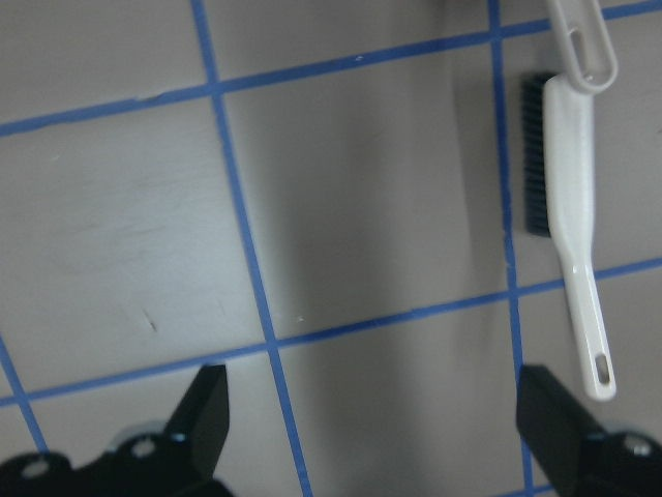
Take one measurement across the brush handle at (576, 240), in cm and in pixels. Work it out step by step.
True size ~ 26.7 cm
Endpoints: (564, 74), (589, 394)
Size in the image = sqrt((589 - 564)**2 + (394 - 74)**2) = 321 px
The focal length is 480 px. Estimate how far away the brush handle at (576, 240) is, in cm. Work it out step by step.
Distance = focal length * true size / size in the image = 480 * 26.7 / 321 = 39.9 cm
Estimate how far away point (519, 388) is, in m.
0.141
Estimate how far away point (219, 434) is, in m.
0.129
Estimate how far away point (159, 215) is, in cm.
42.1
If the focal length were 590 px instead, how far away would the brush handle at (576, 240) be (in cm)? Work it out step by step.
Distance = focal length * true size / size in the image = 590 * 26.7 / 321 = 49.1 cm
